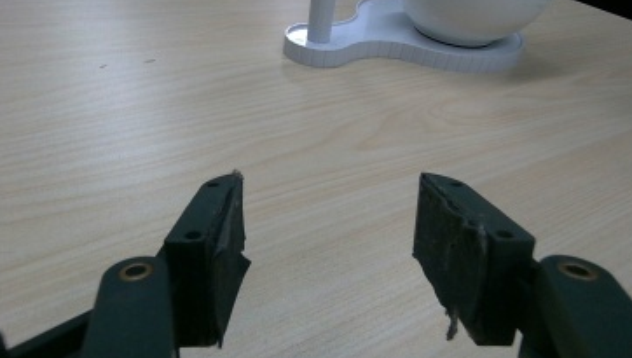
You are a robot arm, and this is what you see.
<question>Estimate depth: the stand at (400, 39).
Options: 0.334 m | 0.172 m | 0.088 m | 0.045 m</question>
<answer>0.334 m</answer>
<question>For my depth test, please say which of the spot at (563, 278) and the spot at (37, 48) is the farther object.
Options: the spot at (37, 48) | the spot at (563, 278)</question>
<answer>the spot at (37, 48)</answer>
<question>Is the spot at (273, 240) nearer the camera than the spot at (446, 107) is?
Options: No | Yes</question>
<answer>Yes</answer>
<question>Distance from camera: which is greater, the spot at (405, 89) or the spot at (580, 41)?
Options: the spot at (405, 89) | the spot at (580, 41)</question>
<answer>the spot at (580, 41)</answer>
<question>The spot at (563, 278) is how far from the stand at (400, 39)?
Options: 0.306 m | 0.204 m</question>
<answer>0.306 m</answer>
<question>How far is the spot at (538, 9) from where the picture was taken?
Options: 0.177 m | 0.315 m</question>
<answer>0.315 m</answer>
